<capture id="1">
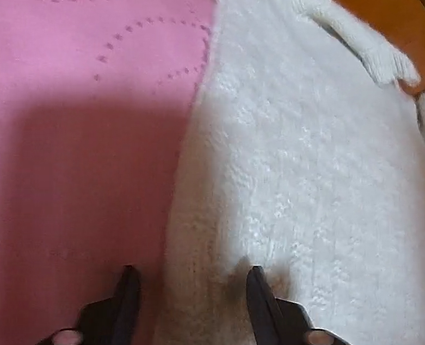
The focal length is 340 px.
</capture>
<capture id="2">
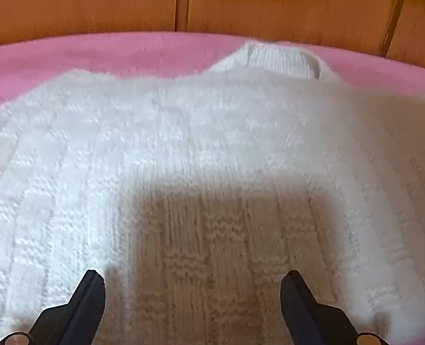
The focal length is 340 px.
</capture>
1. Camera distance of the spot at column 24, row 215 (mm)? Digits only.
140
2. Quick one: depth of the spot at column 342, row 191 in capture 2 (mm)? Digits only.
154
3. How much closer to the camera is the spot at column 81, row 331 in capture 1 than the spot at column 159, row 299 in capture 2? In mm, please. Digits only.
37
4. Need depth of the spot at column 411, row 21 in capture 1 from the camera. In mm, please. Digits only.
502
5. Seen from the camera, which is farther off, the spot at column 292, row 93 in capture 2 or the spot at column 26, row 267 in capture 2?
spot at column 292, row 93 in capture 2
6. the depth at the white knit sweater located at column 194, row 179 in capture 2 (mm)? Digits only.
149
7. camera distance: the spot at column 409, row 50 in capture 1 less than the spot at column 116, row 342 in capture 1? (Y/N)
N
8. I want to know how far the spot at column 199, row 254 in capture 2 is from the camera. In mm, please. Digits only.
128
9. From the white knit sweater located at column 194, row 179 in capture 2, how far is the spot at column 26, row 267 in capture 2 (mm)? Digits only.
83
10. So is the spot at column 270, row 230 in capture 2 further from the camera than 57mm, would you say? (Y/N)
Y
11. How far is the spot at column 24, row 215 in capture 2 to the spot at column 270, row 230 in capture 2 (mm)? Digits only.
113
